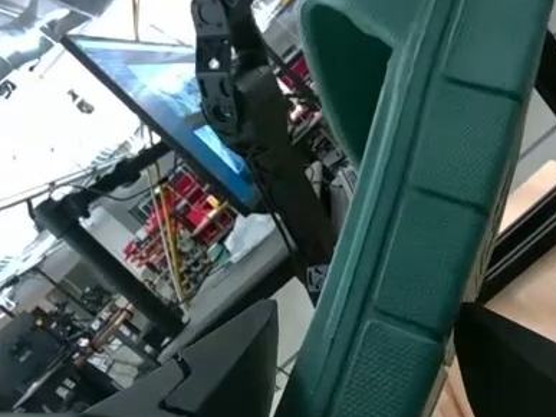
Q: To get the tool pointing straight at the teal slide, which way do I go and by how much in inches? Number only. Use signs: + is right and down.
A: (+0.3, -2.4)
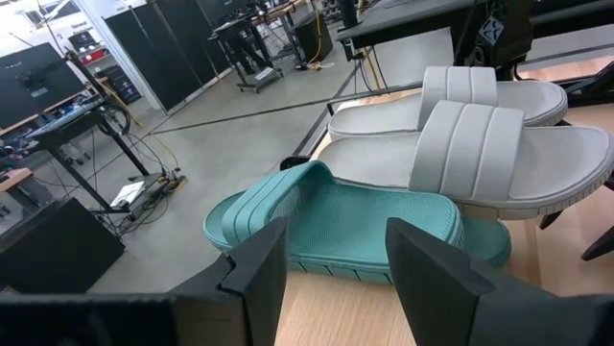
Q: To get the tool pointing straight at the grey slide seen at (461, 85), which way do I go and by how much in inches? Number only. Positive means right and down.
A: (+5.8, -1.4)
